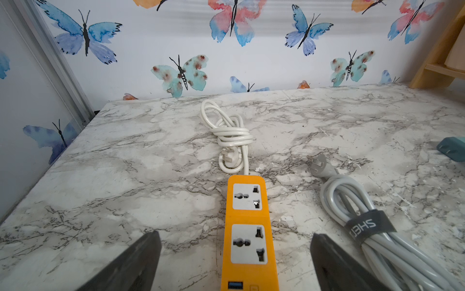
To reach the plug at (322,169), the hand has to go right.
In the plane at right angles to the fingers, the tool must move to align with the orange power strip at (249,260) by thirteen millimetres to the right and sixty-five millimetres down.
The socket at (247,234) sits seventy-eight millimetres from the gripper's fingertips.
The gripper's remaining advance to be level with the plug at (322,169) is one hundred forty-six millimetres.
